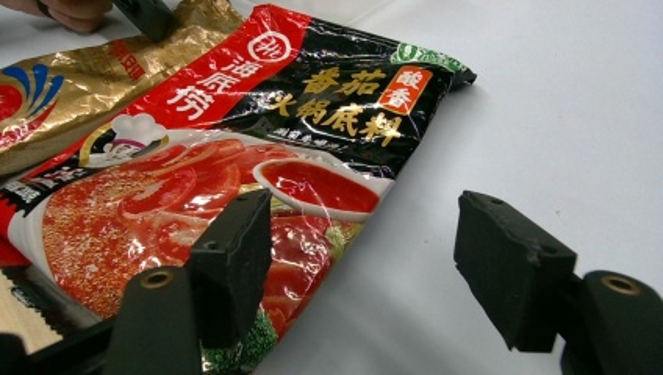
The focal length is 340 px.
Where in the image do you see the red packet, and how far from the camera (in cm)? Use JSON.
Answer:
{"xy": [236, 149], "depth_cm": 15.2}

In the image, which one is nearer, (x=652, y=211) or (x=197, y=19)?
(x=652, y=211)

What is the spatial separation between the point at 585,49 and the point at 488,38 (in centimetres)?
6.1

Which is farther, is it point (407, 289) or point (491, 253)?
point (407, 289)

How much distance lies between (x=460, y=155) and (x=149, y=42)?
0.203m

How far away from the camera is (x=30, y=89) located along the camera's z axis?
192 millimetres

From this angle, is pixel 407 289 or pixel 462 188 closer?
pixel 407 289

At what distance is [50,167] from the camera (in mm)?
152

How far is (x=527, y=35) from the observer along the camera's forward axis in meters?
0.240

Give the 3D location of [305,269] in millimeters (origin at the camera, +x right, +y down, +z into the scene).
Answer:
(-9, 28, 116)

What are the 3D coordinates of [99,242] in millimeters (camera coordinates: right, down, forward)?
(-80, 19, 116)

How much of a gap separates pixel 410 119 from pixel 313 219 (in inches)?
2.75

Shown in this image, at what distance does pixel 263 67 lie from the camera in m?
0.201

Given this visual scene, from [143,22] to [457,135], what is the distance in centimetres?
20.5

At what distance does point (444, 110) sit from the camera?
201 millimetres

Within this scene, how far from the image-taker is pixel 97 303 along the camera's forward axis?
0.105 metres

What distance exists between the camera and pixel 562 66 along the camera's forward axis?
0.216 metres

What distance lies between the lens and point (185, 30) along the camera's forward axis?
223 millimetres
